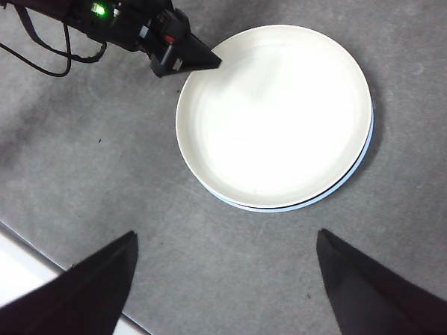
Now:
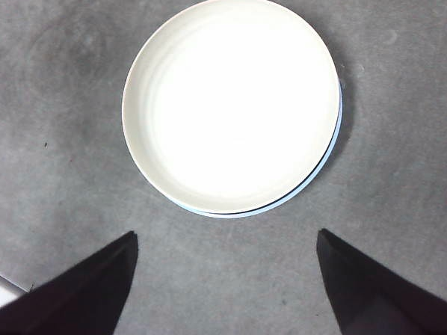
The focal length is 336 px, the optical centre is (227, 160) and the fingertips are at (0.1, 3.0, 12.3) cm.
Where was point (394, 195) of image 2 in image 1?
[417, 205]
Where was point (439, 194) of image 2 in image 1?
out of view
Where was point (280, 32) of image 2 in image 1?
[321, 57]
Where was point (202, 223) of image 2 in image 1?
[237, 219]
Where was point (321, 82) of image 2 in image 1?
[355, 101]
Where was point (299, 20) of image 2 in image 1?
[338, 48]
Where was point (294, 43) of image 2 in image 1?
[332, 67]
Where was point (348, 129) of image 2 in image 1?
[377, 145]
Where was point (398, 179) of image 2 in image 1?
[421, 192]
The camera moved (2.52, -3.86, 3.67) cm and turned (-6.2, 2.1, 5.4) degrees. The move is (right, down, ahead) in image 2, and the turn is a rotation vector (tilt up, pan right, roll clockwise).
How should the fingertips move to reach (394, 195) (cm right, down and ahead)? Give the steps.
Match in image 1: (417, 205)
Lens distortion: small
With the camera's turn undone = (417, 205) rotated by (6.2, -2.1, -5.4) degrees = (402, 151)
Disparity in y = 151 - 195 = -44 px
Pixels from centre = 151 - 160 = -9 px
Depth = (focal length · move down - pixels from centre · move ahead) / disparity = (336 · (-3.86) - (-9) · 3.67) / (-44) = (-1296.96 - (-33.03)) / (-44) = -1263.93 / (-44) = 28.7 cm
Right of the camera = (x - centre x) · depth / focal length = (394 - 227) · 28.7 / 336 = 14.3 cm
Down from the camera = (y - centre y) · depth / focal length = (195 - 160) · 28.7 / 336 = 3.0 cm
Offset = (right, down, depth) - fingertips = (14.3, 3.0, 28.7) - (0.1, 3.0, 12.3) = (14.2, 0.0, 16.4) cm
Would closing now pinch that exact spot? no
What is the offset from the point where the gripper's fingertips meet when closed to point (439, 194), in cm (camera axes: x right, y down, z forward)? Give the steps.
Match in image 1: out of view, so can't triangulate
Depth by eye ≈ 27.8 cm
Right of the camera = (x - centre x) · depth / focal length = (439 - 227) · 27.8 / 336 = 17.5 cm
Down from the camera = (y - centre y) · depth / focal length = (194 - 160) · 27.8 / 336 = 2.8 cm
Offset = (right, down, depth) - fingertips = (17.5, 2.8, 27.8) - (0.1, 3.0, 12.3) = (17.4, -0.2, 15.5) cm
Would closing now pinch that exact spot? no
